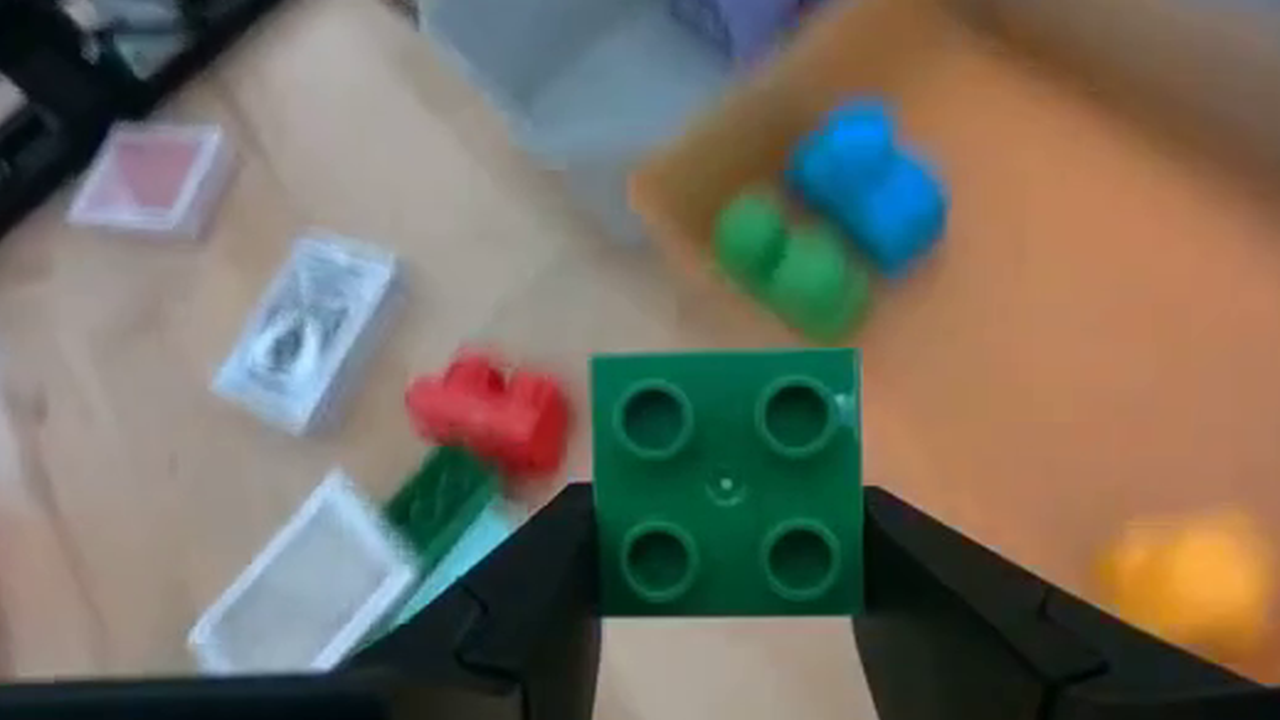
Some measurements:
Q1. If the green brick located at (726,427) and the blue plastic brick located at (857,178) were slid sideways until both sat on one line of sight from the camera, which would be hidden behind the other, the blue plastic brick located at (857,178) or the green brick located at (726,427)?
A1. the blue plastic brick

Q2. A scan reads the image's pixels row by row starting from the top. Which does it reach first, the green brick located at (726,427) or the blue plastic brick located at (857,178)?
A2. the blue plastic brick

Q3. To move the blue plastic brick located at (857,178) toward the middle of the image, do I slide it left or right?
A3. left

